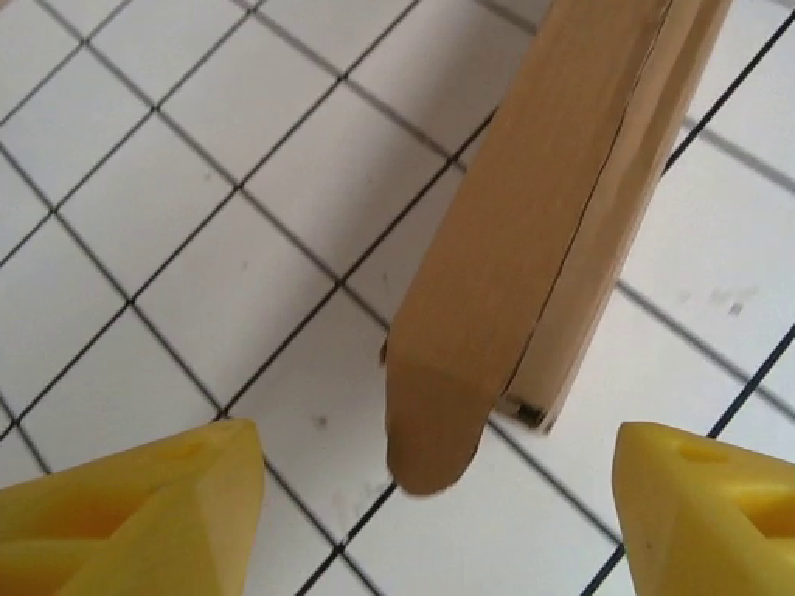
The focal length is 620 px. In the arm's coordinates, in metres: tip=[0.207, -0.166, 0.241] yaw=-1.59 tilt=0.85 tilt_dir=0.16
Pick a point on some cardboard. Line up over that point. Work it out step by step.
Cardboard: at (497, 317)
Going straight down, the gripper lands at: (524, 459)
Error right in the image ≈ 0.004 m
Error up in the image ≈ 0.036 m
Image right, in the arm's axes = (cos(yaw), sin(yaw)) = (cos(-1.59), sin(-1.59)) = (-0.019, -1.000)
Image up, in the arm's axes = (-sin(yaw), cos(yaw)) = (1.000, -0.019)
Move = error right · image right + error up · image up = 0.004 · (-0.019, -1.000) + 0.036 · (1.000, -0.019) = (0.036, -0.005) m
New position = tip + move = (0.207, -0.166) + (0.036, -0.005) = (0.243, -0.171) m
Length of the move = √(0.036² + (-0.005)²) = 0.036 m
Lined up to begin with (within 0.02 m)? 0.036 ≥ 0.02, so no
